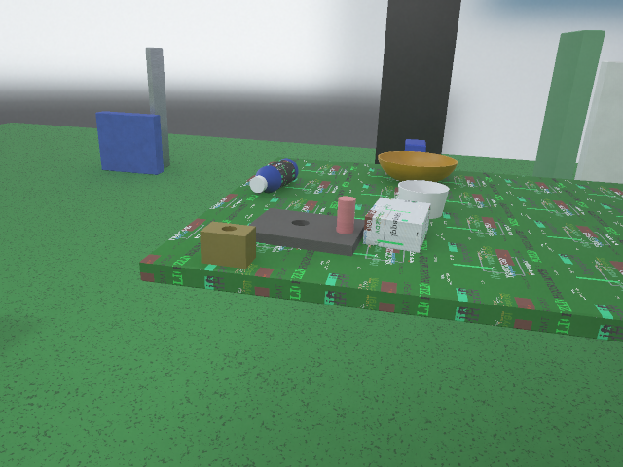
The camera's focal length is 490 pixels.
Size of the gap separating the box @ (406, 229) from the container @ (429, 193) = 46 mm
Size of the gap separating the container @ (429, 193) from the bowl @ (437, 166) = 108 mm
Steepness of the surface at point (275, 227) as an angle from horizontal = 0°
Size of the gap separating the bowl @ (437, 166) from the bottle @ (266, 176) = 184 mm
